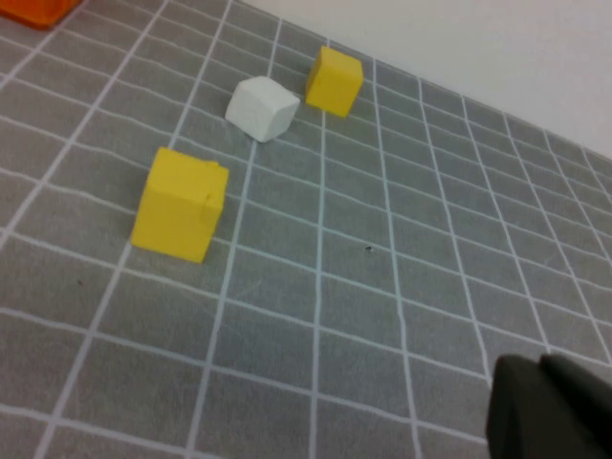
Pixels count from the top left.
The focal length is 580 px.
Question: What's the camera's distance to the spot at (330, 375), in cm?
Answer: Around 25.8 cm

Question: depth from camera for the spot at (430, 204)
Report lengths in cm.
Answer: Around 40.2 cm

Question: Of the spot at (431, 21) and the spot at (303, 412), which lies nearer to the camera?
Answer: The spot at (303, 412)

